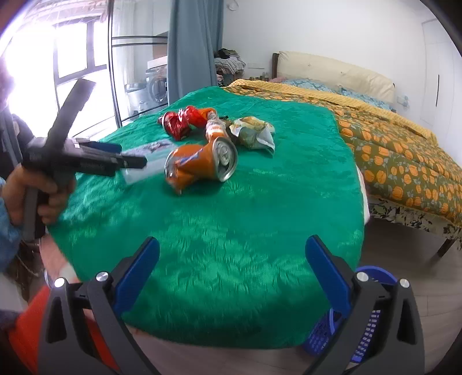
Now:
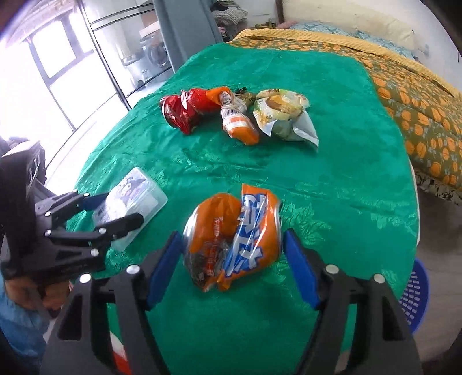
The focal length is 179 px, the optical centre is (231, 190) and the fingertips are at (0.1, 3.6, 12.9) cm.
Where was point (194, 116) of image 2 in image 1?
[185, 127]
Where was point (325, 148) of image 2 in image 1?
[281, 155]
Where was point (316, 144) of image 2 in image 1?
[272, 148]
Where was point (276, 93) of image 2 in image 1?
[249, 116]
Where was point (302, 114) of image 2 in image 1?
[264, 128]
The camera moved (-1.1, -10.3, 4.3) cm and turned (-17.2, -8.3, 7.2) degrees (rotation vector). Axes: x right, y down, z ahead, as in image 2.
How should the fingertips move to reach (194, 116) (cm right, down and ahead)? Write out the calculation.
In image 1: (185, 127)
Lens distortion: small
With the camera's turn undone = (185, 127) rotated by (17.2, 8.3, -7.2) degrees = (195, 67)
Parallax in y = 67 - 116 = -49 px
Pixels from centre = 67 - 190 = -123 px
Depth = (focal length * move down - pixels from centre * move ahead) / parallax = (179 * (-10.3) - (-123) * 4.3) / (-49) = (-1843.7 - (-528.9)) / (-49) = -1314.8 / (-49) = 26.8 cm
Right of the camera ~ -6.0 cm
Down from the camera ~ -11.9 cm
Offset = (right, down, depth) - fingertips = (-6.0, -11.9, 26.8) - (0.1, 3.6, 12.9) = (-6.1, -15.5, 13.9) cm
Between the fingers? no
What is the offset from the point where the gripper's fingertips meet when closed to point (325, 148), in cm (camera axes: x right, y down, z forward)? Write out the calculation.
In image 1: (281, 155)
Lens distortion: noticeable, but triangulation still works here
With the camera's turn undone = (281, 155) rotated by (17.2, 8.3, -7.2) degrees = (309, 81)
Parallax in y = 81 - 148 = -67 px
Pixels from centre = 81 - 190 = -109 px
Depth = (focal length * move down - pixels from centre * move ahead) / parallax = (179 * (-10.3) - (-109) * 4.3) / (-67) = (-1843.7 - (-468.7)) / (-67) = -1375 / (-67) = 20.5 cm
Right of the camera ~ 12.3 cm
Down from the camera ~ -5.4 cm
Offset = (right, down, depth) - fingertips = (12.3, -5.4, 20.5) - (0.1, 3.6, 12.9) = (12.2, -9.0, 7.6) cm
Between the fingers? no
